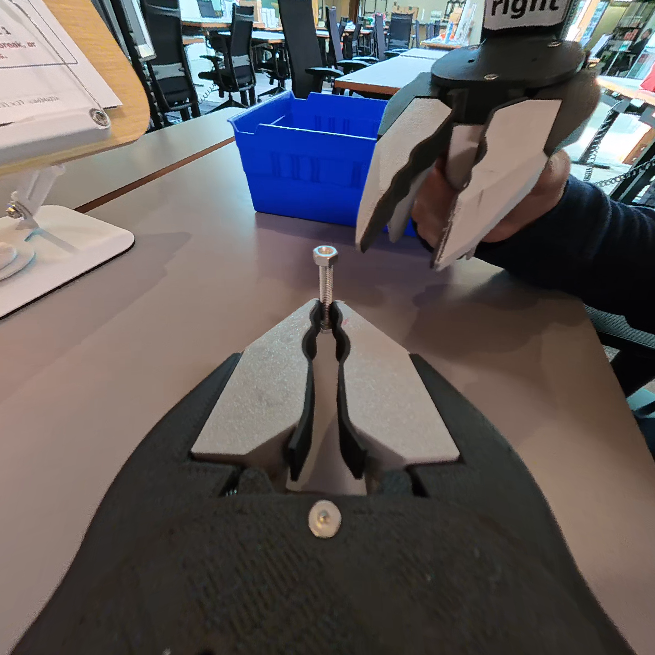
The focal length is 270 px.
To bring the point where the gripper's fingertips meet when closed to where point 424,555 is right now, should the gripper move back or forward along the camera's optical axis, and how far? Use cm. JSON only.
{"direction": "back", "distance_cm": 10.7}

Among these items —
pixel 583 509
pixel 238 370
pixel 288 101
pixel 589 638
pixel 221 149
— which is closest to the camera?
pixel 589 638

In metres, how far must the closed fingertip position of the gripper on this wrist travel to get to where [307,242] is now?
0.201

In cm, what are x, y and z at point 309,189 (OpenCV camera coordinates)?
(-2.2, -16.6, 32.9)

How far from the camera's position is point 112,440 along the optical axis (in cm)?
16.8

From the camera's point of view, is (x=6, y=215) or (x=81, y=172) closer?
(x=6, y=215)

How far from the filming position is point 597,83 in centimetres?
12.6

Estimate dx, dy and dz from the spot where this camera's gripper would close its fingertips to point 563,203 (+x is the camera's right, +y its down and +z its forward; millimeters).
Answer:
(196, -87, 75)

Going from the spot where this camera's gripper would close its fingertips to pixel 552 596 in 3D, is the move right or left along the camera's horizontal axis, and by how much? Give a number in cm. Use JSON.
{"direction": "right", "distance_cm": 3.5}

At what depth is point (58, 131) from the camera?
0.190m

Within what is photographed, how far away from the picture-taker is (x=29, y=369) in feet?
0.645

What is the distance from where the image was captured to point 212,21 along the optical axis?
272.1 cm

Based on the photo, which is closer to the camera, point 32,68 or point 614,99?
point 32,68

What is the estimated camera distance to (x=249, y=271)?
0.287 m

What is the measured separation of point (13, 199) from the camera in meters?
0.281

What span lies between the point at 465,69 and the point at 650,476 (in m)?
0.266

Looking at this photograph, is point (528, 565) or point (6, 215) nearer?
point (528, 565)

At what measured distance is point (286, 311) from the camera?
250 millimetres

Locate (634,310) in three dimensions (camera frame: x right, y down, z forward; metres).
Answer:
(0.306, -0.017, 0.273)

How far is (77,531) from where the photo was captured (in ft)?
0.453

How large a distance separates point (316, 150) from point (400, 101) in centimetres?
15.9

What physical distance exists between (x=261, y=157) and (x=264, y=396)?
1.048 ft

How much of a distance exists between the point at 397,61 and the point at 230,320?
10.195 feet

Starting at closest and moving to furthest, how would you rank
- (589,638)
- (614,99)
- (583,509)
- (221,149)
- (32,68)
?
(589,638) < (583,509) < (32,68) < (221,149) < (614,99)

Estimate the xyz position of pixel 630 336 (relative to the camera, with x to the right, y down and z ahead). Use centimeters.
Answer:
(37.6, 1.2, 34.1)

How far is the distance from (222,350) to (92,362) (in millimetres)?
93

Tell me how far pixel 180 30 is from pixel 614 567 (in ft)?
11.719
